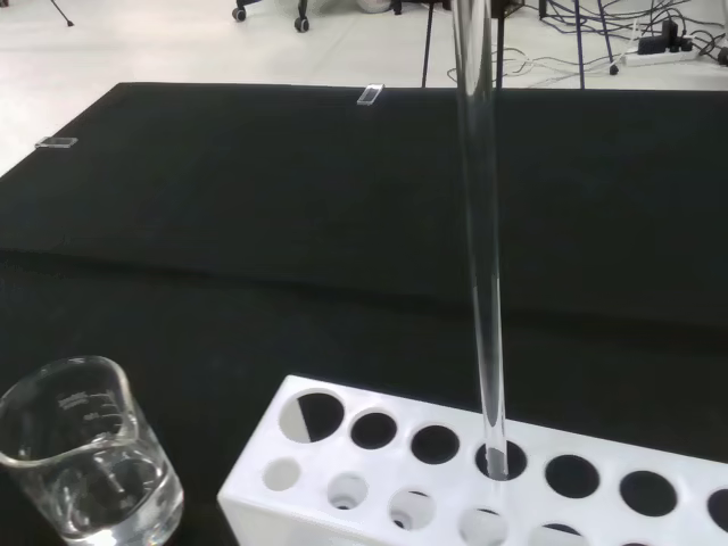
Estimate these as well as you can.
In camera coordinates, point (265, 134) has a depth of 73.9cm.
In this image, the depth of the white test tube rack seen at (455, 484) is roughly 28.5cm.
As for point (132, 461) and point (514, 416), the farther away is point (514, 416).
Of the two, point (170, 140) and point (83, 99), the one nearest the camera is point (170, 140).
